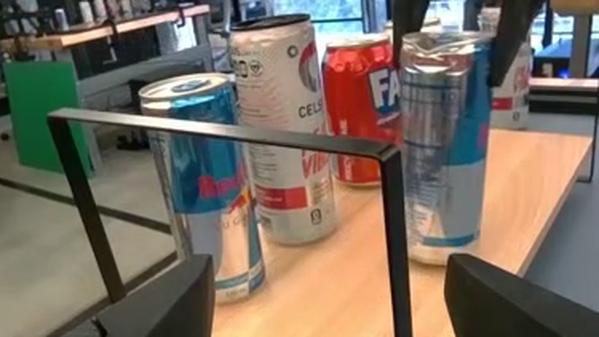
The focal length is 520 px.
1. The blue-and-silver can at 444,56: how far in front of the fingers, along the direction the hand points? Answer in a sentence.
The forward distance from the fingertips along the approach axis to the blue-and-silver can at 444,56 is 19.2 centimetres.
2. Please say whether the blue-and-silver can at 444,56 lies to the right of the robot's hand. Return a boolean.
True
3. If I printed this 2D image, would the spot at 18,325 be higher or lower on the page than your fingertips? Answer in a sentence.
In the 2D image, the spot at 18,325 appears lower than the fingertips.
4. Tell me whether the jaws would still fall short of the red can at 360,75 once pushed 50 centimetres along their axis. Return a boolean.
False
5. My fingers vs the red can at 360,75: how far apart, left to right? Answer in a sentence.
The lateral offset of the red can at 360,75 from the gripper fingertips is 5.2 centimetres to the right.
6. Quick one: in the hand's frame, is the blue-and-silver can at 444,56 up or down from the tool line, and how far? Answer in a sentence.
Relative to where the jaws point in the wrist view, the blue-and-silver can at 444,56 is 2.6 centimetres up.
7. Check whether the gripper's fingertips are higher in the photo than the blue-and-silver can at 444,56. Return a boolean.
False.
